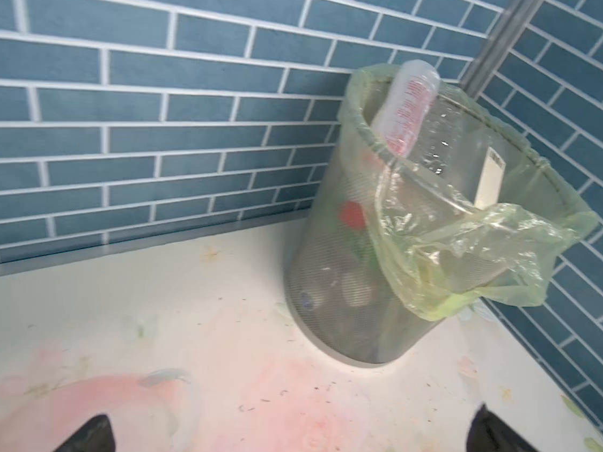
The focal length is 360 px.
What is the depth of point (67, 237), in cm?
47.7
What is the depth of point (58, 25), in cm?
31.2
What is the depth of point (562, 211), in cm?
36.9
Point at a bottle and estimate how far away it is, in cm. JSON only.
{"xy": [397, 121], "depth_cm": 38.8}
